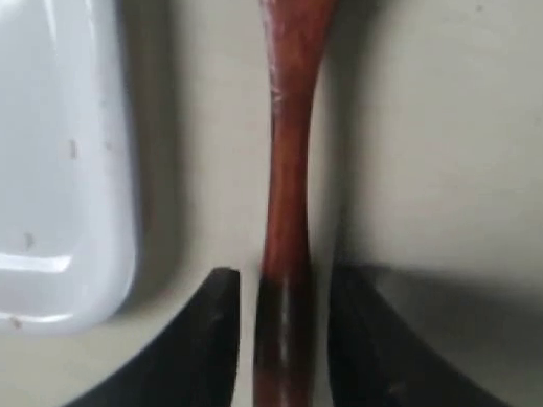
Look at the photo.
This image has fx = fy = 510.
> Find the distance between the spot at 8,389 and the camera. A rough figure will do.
roughly 171 mm
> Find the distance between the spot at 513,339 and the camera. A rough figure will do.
roughly 125 mm
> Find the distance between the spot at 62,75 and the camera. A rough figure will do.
roughly 118 mm
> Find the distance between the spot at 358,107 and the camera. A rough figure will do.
roughly 108 mm
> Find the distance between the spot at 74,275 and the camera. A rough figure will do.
roughly 140 mm
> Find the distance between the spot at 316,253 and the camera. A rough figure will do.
roughly 126 mm
